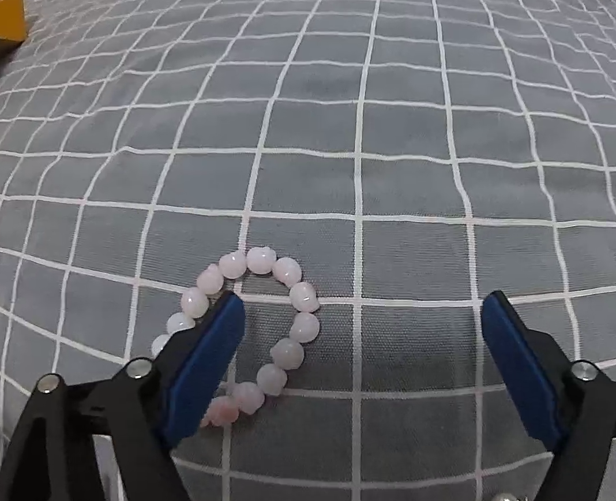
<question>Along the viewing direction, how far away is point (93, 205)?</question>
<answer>~17.0cm</answer>
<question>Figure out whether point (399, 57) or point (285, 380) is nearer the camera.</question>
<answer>point (285, 380)</answer>
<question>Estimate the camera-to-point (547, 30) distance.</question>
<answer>~21.5cm</answer>
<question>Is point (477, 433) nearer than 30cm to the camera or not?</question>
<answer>yes</answer>
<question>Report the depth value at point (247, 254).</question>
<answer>~14.7cm</answer>
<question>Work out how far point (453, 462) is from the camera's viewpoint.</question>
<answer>~11.1cm</answer>
